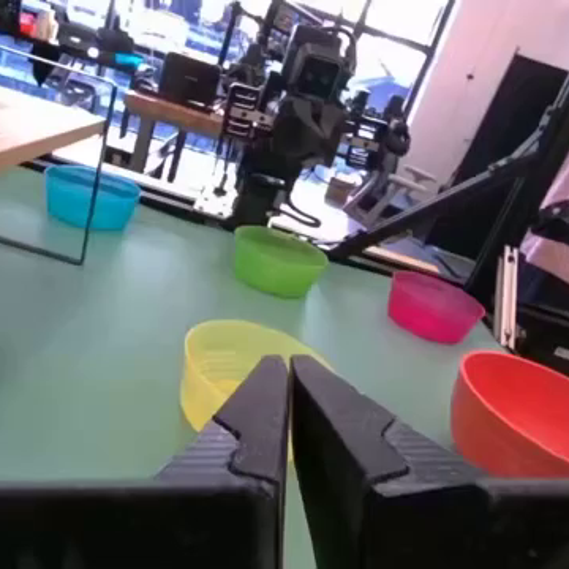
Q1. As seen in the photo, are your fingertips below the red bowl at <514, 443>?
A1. Nope.

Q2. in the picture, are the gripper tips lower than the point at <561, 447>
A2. Nope.

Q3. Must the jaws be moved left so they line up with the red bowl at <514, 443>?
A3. Nope.

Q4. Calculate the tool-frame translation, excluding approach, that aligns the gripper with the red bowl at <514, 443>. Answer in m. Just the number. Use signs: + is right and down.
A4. [0.168, 0.151]

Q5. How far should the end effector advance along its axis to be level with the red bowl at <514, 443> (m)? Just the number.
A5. 0.180

